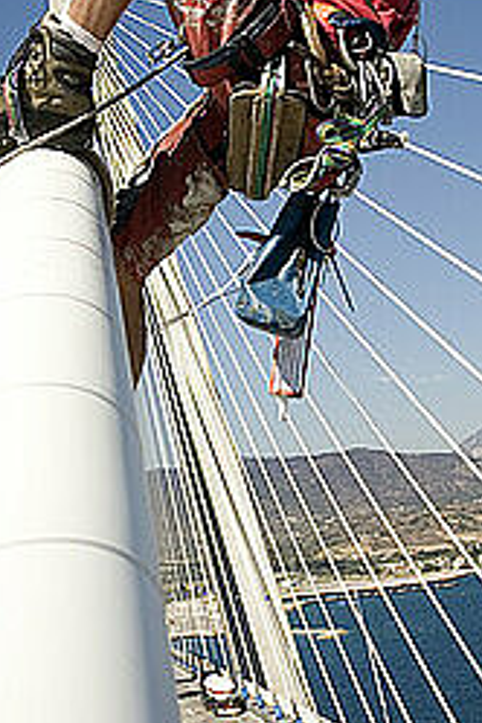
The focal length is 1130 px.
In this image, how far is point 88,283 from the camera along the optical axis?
1.10 metres

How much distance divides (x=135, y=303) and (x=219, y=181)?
1.18ft

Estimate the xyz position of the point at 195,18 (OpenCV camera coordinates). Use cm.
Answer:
(-9, -68, 218)

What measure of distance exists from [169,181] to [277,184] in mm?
279

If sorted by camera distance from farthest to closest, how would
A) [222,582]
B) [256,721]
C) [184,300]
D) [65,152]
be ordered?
[256,721]
[222,582]
[184,300]
[65,152]

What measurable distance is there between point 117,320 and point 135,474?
34 cm

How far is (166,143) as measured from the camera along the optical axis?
2.45m

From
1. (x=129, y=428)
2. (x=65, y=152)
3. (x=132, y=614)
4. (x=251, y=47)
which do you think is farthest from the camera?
(x=251, y=47)

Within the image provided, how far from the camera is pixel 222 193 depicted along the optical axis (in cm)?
246

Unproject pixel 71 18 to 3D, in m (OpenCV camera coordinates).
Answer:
(-0.33, -0.66, 2.14)

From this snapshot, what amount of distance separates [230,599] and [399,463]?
8758 mm

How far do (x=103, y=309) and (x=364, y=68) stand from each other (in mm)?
1317

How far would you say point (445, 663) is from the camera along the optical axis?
2524 inches

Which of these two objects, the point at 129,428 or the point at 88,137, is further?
the point at 88,137

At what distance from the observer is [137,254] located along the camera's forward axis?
2.53m

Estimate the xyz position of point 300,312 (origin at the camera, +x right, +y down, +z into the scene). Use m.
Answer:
(0.12, -0.10, 2.34)

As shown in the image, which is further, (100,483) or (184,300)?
(184,300)

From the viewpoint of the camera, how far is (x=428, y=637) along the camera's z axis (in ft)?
246

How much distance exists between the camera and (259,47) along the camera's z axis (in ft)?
7.29

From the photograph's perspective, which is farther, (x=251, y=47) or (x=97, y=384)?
(x=251, y=47)

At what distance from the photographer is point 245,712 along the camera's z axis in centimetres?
3214

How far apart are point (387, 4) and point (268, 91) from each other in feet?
0.98

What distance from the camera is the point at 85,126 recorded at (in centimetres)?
190
